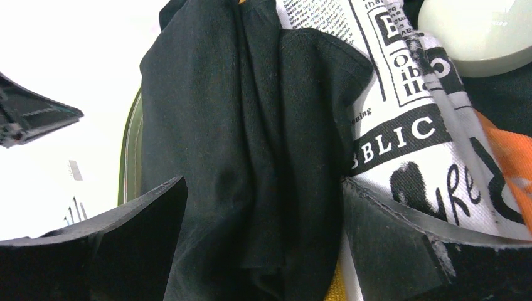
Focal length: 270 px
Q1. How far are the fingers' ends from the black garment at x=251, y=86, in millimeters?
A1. 57

